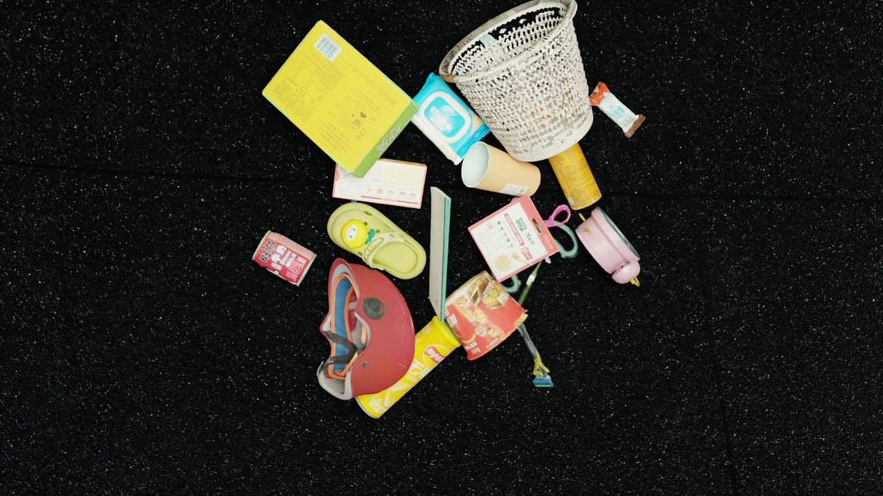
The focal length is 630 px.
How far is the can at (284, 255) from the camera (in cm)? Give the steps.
Edge pixels: (259, 243), (307, 271)
Actual size across the view ≈ 9.9 cm
Size in pixels = sqrt((307 - 259)^2 + (271 - 243)^2) = 56 px
Distance = focal length * actual size / size in pixels = 630 * 9.9 / 56 = 111.4 cm
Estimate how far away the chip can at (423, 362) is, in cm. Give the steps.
Edge pixels: (365, 412), (449, 328)
Actual size across the view ≈ 22.2 cm
Size in pixels = sqrt((449 - 365)^2 + (412 - 328)^2) = 119 px
Distance = focal length * actual size / size in pixels = 630 * 22.2 / 119 = 117.5 cm
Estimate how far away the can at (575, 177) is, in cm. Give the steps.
Edge pixels: (563, 151), (589, 206)
Actual size across the view ≈ 10.7 cm
Size in pixels = sqrt((589 - 563)^2 + (206 - 151)^2) = 61 px
Distance = focal length * actual size / size in pixels = 630 * 10.7 / 61 = 110.5 cm
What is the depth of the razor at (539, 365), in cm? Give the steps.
Edge pixels: (522, 323), (542, 387)
Actual size across the view ≈ 12.7 cm
Size in pixels = sqrt((542 - 522)^2 + (387 - 323)^2) = 67 px
Distance = focal length * actual size / size in pixels = 630 * 12.7 / 67 = 119.4 cm
